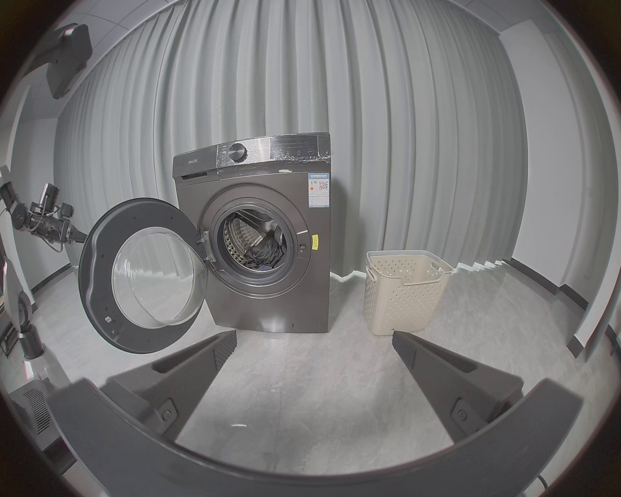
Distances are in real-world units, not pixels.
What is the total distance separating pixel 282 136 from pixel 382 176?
790mm

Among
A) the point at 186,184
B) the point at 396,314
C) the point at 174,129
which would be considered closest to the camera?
the point at 186,184

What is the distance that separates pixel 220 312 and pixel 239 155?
2.324 feet

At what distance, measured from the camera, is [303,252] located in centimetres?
61.2

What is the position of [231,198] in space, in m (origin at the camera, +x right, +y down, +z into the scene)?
(-0.281, -0.179, 0.548)

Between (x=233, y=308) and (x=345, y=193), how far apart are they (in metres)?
0.925

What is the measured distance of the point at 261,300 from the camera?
0.697 meters

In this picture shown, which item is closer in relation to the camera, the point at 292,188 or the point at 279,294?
the point at 292,188

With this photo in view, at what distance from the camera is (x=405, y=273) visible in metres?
0.867

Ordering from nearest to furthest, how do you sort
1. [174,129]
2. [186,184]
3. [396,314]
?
1. [186,184]
2. [396,314]
3. [174,129]

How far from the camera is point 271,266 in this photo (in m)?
0.773

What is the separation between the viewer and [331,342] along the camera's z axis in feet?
2.393

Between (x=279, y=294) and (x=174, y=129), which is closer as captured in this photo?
(x=279, y=294)

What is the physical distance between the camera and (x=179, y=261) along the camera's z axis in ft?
3.922

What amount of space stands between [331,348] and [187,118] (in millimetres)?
1696

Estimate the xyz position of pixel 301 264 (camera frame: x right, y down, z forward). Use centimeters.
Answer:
(-3.4, 6.1, 63.0)

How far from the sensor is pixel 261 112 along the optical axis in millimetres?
861

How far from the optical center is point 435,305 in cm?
66.6

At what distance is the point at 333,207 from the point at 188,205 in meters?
0.830

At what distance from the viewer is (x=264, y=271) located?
0.729m

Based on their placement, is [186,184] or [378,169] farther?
[378,169]

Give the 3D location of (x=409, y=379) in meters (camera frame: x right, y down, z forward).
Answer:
(0.398, 0.526, 0.503)

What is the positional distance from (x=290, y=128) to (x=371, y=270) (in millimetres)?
941
